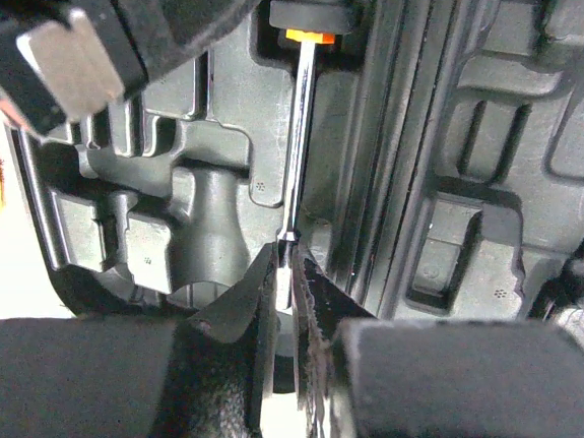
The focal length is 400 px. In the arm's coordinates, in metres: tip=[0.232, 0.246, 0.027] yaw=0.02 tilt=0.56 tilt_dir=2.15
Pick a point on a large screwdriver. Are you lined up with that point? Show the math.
Large screwdriver: at (312, 8)
Where the gripper would land: (286, 250)
Offset right in the image: about 0.011 m
Offset up in the image: about 0.082 m
Image right, in the arm's axes = (cos(yaw), sin(yaw)) = (cos(0.02), sin(0.02)) = (1.000, 0.020)
Image up, in the arm's axes = (-sin(yaw), cos(yaw)) = (-0.020, 1.000)
Move = offset right * image right + offset up * image up = 0.011 * (1.000, 0.020) + 0.082 * (-0.020, 1.000) = (0.009, 0.082) m
Target = tip + move = (0.232, 0.246) + (0.009, 0.082) = (0.241, 0.328) m
Distance to move = sqrt(0.009^2 + 0.082^2) = 0.082 m
Lined up (within 0.02 m)? 0.082 >= 0.02, so no
